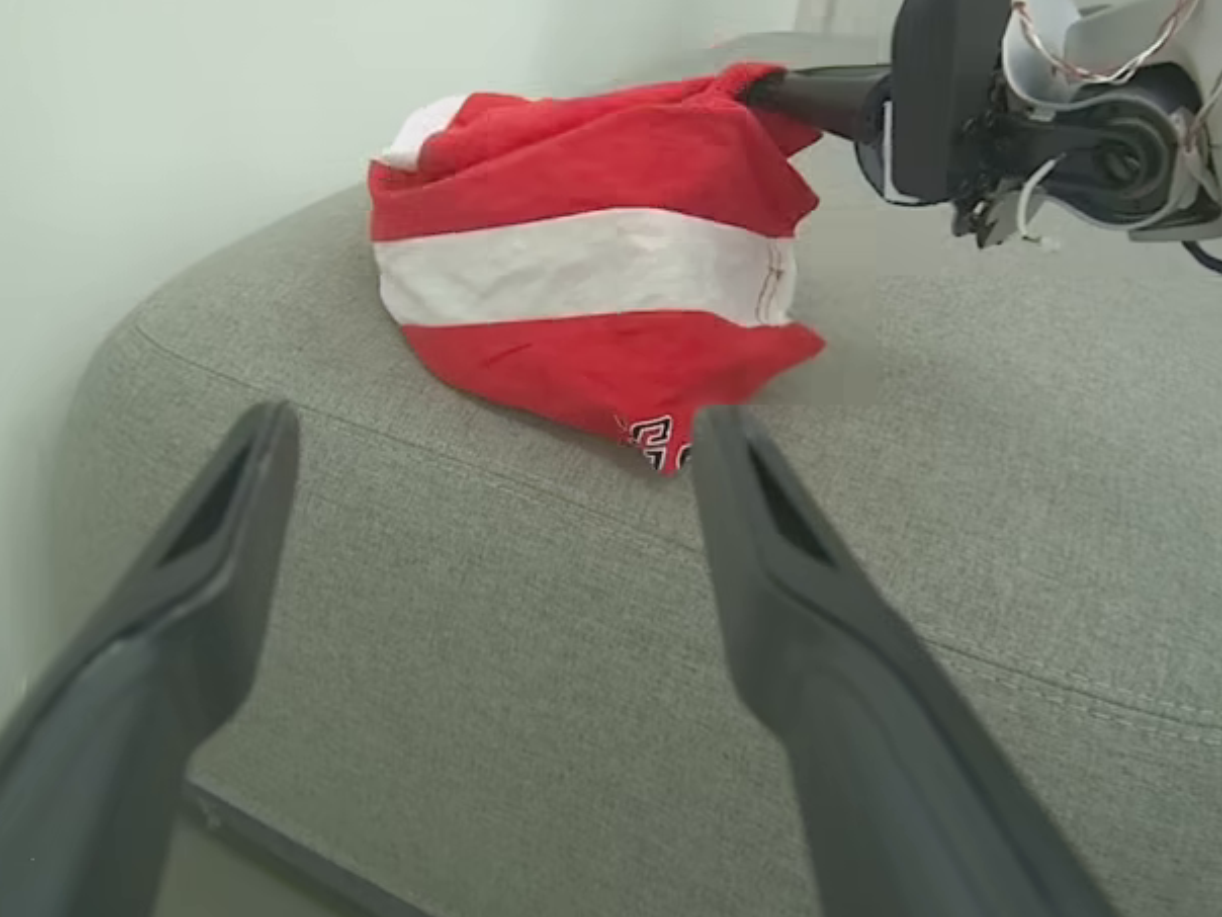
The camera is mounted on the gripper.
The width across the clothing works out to 162 millimeters.
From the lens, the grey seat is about 331 millimeters away.
